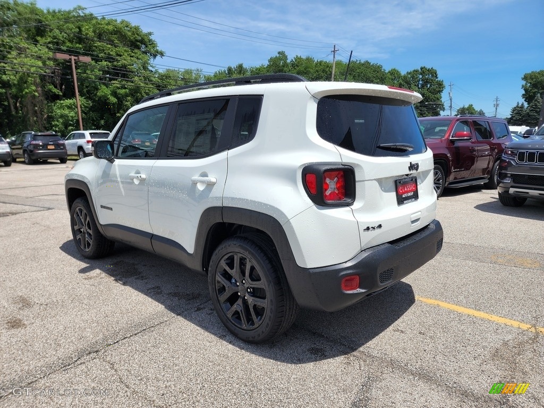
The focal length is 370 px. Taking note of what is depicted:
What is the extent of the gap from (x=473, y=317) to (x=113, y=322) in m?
3.02

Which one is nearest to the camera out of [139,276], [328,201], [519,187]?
[328,201]

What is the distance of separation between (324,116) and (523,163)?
6.06 meters

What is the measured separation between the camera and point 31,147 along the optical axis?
20.3 meters

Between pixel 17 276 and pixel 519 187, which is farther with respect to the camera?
pixel 519 187

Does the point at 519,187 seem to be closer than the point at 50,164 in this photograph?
Yes

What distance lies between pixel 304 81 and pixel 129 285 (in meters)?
2.77

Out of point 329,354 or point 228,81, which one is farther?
point 228,81

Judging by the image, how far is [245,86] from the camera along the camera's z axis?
292cm

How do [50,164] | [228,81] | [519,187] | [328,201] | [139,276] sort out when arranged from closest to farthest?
[328,201], [228,81], [139,276], [519,187], [50,164]

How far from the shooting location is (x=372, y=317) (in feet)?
10.4

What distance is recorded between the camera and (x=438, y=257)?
4660mm

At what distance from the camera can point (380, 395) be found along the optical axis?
2.22 meters

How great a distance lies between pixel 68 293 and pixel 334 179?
9.90 feet

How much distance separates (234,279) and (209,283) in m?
0.29

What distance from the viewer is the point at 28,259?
4.88 metres

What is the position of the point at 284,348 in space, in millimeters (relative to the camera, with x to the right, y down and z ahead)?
(91, 1059, 2742)

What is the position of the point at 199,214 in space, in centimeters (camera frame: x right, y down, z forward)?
(-58, 9, 301)

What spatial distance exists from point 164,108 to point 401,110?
219cm

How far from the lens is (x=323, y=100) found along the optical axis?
2527 millimetres

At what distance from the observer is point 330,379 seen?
7.83 feet

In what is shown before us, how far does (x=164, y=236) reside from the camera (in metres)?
3.45

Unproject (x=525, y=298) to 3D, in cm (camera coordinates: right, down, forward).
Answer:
(236, 88, 349)
